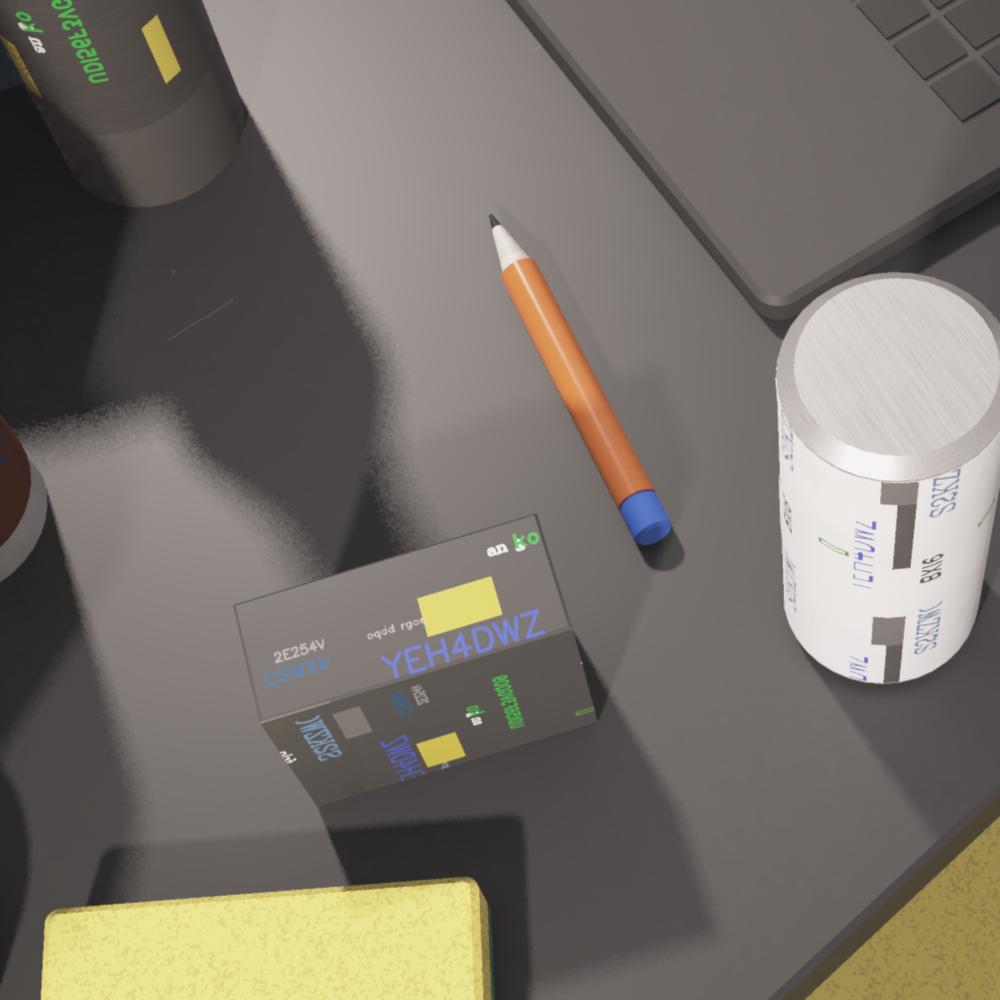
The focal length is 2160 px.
<question>Tell me if the box at [416, 661] is beyond 300 millimetres from the camera. Yes or no?</question>
<answer>yes</answer>
<question>250 millimetres — is the can at [887, 472] closer than that to the camera? Yes or no?</question>
<answer>no</answer>
<question>Using depth, how far is the box at [416, 661] from the marker at [581, 392]? Tell me briefly.</question>
<answer>Estimated: 125 millimetres.</answer>
<question>Please tell me the depth of the marker at [581, 392] as seen from the camera. Tell me briefly.</question>
<answer>625 millimetres.</answer>
